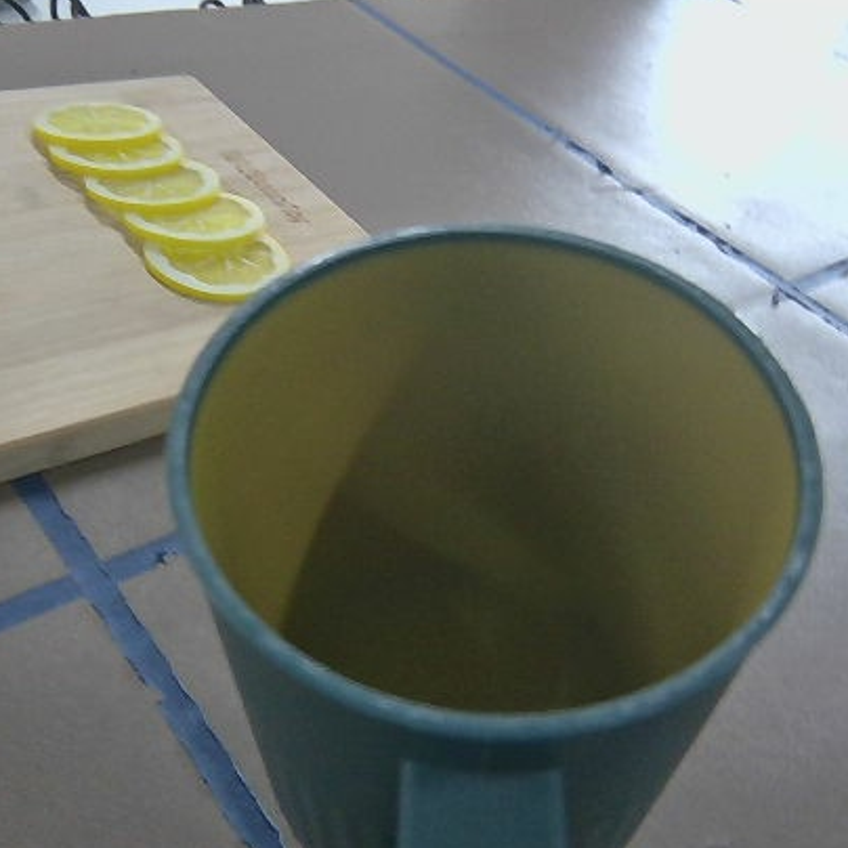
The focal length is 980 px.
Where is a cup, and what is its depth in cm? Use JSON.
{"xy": [498, 485], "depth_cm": 16.6}
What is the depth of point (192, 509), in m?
0.112
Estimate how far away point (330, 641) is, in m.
0.180
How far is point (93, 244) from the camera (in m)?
0.399
